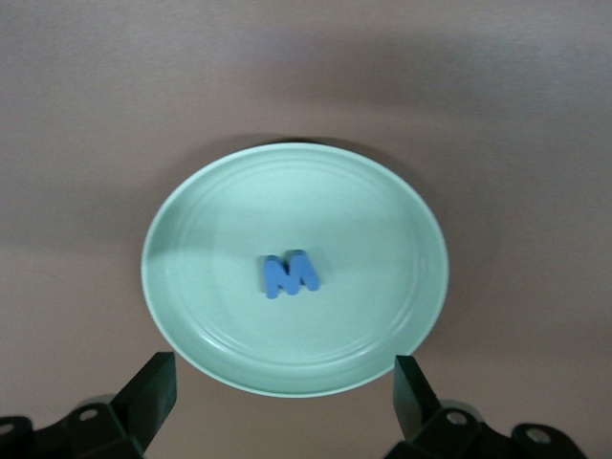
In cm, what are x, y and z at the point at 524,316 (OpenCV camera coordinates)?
(17.3, 6.7, 29.5)

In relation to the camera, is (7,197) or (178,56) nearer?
(178,56)

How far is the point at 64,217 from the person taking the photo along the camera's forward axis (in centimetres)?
24.7

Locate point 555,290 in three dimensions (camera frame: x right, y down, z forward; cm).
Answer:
(19.0, 4.4, 28.4)

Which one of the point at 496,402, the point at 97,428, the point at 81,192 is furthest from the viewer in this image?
the point at 496,402

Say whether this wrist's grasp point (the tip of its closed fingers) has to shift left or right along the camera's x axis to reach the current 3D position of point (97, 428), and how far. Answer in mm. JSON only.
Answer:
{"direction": "left", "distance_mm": 46}

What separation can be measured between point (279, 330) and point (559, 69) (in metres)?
0.25

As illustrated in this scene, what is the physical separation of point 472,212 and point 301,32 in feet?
0.52

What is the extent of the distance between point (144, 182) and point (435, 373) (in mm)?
278

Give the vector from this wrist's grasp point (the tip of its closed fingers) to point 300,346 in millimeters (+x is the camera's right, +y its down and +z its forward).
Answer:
(4, 27, 129)

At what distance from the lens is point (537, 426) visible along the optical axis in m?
0.10

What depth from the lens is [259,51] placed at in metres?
0.21

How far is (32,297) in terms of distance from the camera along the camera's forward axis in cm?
27.5

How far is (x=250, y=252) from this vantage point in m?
0.26

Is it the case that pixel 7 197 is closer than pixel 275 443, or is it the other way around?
pixel 7 197

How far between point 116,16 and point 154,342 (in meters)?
0.23

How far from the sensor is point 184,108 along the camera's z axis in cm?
21.8

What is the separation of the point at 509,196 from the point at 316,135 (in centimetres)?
13.7

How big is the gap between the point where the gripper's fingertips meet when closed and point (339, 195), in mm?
118

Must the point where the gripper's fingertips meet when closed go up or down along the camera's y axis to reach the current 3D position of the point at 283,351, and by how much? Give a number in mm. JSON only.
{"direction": "down", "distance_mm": 32}

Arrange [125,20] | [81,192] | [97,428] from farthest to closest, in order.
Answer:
[81,192], [125,20], [97,428]

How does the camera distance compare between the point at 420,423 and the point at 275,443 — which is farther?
the point at 275,443

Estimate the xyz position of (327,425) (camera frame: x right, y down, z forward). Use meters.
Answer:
(0.017, 0.181, 0.348)

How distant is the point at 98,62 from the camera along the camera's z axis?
206mm

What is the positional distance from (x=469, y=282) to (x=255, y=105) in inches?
7.83

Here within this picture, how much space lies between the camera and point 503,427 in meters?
0.36

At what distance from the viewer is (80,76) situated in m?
0.21
